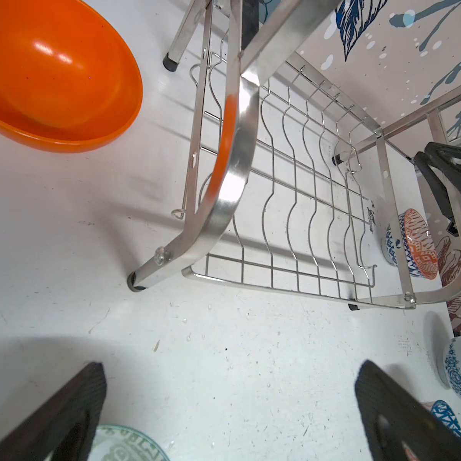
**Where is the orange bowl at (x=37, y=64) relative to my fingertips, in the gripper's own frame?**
Left: 13.9 centimetres, up: 10.1 centimetres, forward: 16.0 centimetres.

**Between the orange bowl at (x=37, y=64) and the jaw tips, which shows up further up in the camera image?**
The orange bowl at (x=37, y=64).

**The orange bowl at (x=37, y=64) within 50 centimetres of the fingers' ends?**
Yes.

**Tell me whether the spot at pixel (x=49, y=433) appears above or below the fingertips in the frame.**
Below.

